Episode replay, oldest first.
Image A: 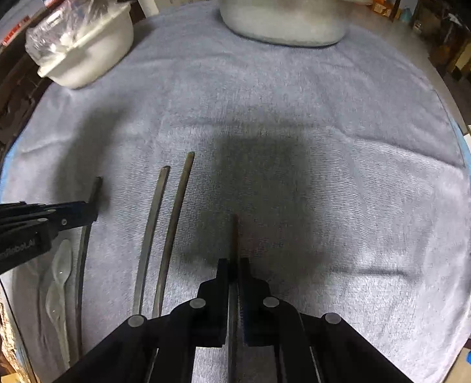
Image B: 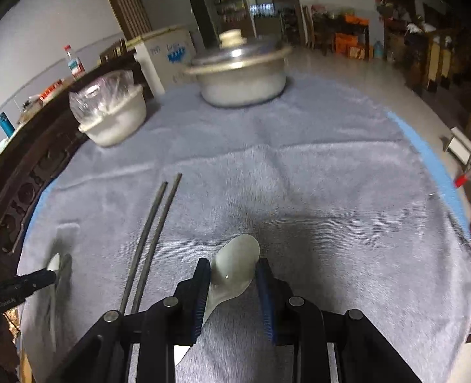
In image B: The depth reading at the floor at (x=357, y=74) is 196.6 centimetres.
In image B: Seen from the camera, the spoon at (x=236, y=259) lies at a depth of 11.5 centimetres.
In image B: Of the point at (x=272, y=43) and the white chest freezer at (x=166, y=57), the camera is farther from the white chest freezer at (x=166, y=57).
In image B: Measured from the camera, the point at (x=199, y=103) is 41.0 centimetres away.
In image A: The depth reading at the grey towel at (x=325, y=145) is 14.4 centimetres.
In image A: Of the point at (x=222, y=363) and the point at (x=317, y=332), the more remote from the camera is the point at (x=222, y=363).
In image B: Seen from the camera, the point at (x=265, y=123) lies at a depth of 29.9 centimetres.
